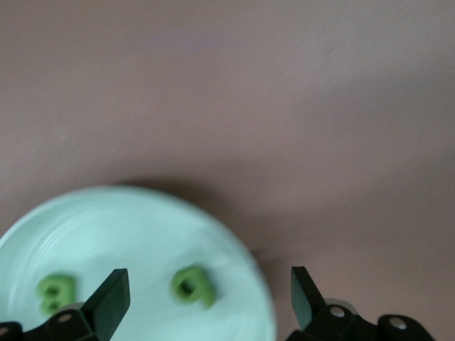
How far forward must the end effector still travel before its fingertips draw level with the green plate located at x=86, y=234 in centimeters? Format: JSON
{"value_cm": 3.3}
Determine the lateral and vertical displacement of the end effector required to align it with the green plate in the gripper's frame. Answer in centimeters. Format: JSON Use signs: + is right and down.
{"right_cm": -9.0, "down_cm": -1.2}
